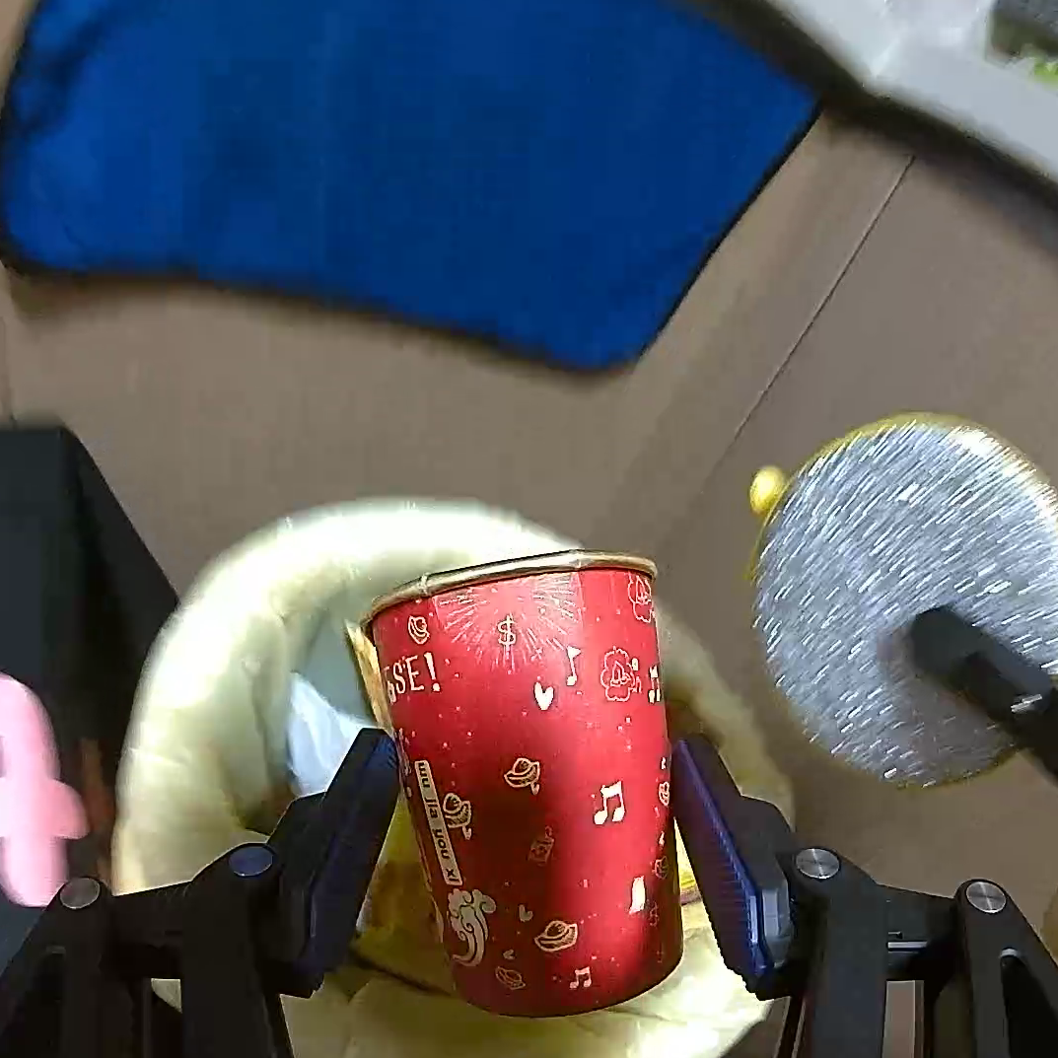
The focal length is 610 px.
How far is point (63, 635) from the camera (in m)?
0.18
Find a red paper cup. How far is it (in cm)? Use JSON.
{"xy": [521, 675], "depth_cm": 9.2}
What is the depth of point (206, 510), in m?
0.30
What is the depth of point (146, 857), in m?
0.12
